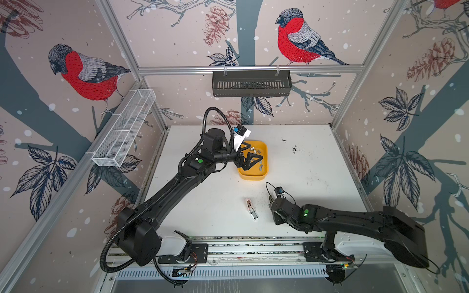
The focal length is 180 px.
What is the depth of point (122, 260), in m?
0.741
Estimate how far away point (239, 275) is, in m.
0.705
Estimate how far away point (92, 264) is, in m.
0.687
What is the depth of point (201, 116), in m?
1.231
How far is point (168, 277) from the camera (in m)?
0.699
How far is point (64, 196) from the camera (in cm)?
53.9
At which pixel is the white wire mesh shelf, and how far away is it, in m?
(124, 123), 0.815 m
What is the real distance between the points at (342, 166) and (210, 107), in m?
0.861
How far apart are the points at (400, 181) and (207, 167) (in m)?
0.792
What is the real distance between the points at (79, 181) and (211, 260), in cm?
56.7
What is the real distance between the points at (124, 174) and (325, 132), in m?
1.213
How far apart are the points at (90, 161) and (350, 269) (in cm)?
106.7
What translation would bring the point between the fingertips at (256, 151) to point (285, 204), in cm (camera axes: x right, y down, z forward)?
10.0, 18.8, -7.1
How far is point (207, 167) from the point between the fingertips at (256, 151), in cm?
23.8
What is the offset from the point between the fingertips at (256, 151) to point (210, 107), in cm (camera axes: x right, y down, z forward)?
-16.2, -15.2, -13.7
